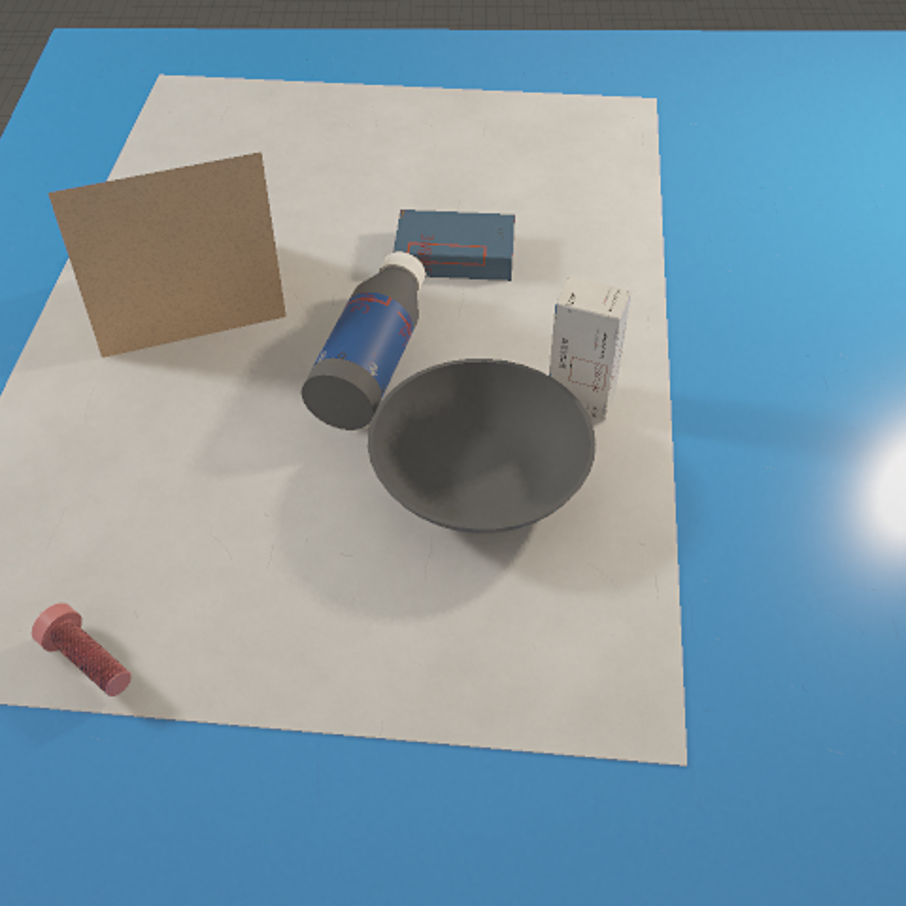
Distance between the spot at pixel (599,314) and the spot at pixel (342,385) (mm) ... 156
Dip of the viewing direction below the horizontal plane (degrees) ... 49
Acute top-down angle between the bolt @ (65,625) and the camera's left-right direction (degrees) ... 40
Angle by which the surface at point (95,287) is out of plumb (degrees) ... 0
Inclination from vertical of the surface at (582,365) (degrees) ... 0
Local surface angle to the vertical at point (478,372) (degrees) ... 28
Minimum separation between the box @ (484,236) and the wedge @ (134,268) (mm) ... 82
